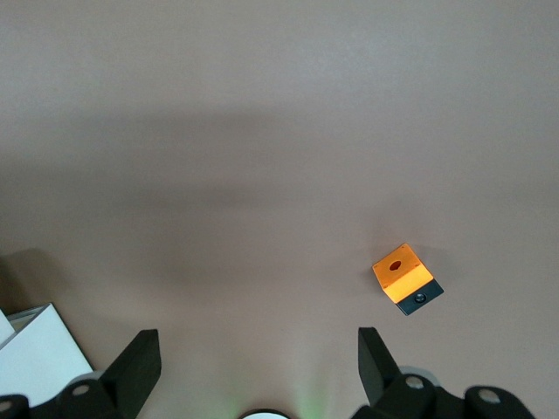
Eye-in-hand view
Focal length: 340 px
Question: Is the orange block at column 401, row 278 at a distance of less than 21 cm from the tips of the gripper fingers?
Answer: No.

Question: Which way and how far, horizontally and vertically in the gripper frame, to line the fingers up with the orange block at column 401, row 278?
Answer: 19.7 cm to the right; 8.3 cm down.

